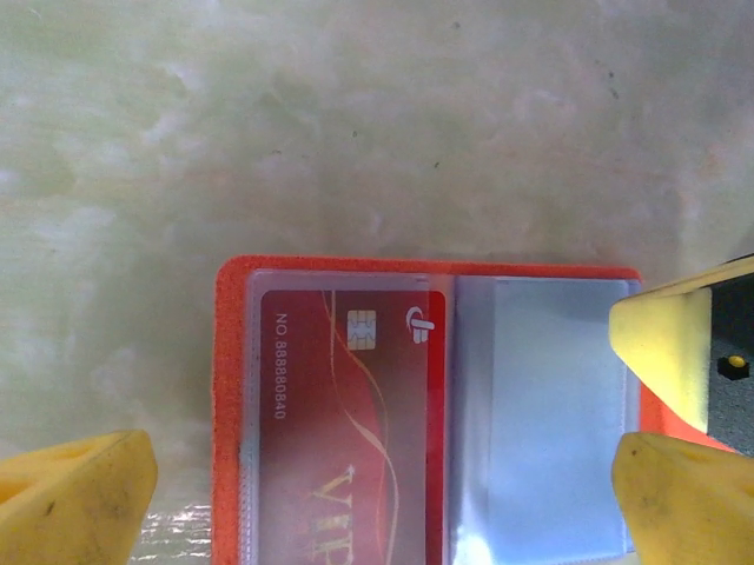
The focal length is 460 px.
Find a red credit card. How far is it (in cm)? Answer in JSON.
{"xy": [351, 359], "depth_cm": 12.7}
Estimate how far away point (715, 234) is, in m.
0.185
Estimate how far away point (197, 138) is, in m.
0.130
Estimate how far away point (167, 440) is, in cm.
12.8
